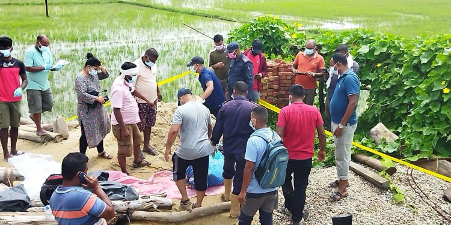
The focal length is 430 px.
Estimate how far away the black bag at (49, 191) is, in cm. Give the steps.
Edges: (60, 174), (42, 202)
Actual span ≈ 33.8 cm
Span in pixels = √((60 - 42)² + (202 - 174)²) = 33 px
Distance from the camera = focal length × actual span / span in pixels = 430 × 33.8 / 33 = 440.4 cm
